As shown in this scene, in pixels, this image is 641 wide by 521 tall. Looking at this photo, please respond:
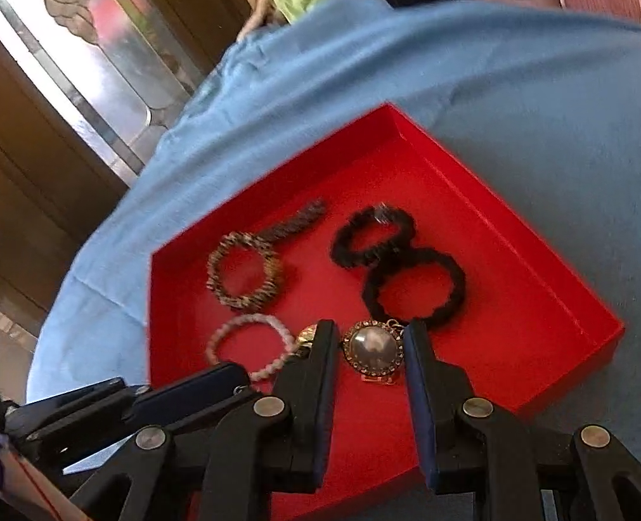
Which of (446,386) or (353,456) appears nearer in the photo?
(446,386)

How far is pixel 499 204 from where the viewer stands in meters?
0.180

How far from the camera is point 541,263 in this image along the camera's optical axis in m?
0.168

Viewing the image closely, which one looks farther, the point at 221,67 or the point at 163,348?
the point at 221,67

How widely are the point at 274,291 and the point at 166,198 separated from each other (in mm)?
240

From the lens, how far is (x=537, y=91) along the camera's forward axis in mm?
259

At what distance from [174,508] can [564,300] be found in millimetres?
179

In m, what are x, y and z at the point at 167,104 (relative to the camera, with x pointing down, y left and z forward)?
(-0.392, 0.409, 0.897)

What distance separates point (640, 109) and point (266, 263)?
0.981ft

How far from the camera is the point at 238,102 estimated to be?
47.3 cm

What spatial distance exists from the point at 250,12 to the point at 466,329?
1088 mm

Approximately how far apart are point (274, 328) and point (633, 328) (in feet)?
0.669

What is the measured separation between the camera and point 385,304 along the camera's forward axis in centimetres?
21.6

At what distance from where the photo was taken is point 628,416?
0.119m

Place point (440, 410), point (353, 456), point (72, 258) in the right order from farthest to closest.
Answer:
1. point (72, 258)
2. point (353, 456)
3. point (440, 410)

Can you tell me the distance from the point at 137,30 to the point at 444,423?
1.042m

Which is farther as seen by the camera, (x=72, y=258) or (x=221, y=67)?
(x=72, y=258)

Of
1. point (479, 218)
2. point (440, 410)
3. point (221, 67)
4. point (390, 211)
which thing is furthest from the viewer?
point (221, 67)

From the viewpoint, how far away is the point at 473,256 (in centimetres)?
20.6

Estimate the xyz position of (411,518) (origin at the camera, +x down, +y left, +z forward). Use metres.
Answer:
(0.119, -0.037, 0.145)

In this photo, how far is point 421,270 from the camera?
0.218 metres

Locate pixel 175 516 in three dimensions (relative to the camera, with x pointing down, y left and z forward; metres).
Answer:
(0.050, 0.030, 0.060)

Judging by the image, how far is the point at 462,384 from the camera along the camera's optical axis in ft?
0.285
